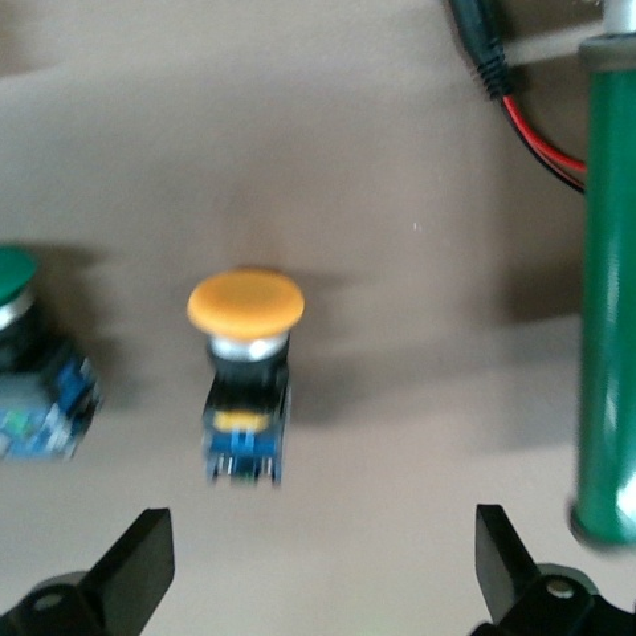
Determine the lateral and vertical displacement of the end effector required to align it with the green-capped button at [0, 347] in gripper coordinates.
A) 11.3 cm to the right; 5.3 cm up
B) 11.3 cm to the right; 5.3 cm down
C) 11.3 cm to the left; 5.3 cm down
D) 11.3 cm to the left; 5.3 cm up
D) 11.3 cm to the left; 5.3 cm up

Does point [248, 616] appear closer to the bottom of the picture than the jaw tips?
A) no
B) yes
B) yes

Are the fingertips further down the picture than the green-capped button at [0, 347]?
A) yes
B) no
A) yes

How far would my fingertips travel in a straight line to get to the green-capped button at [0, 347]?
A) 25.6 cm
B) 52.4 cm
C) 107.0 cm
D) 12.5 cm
D) 12.5 cm

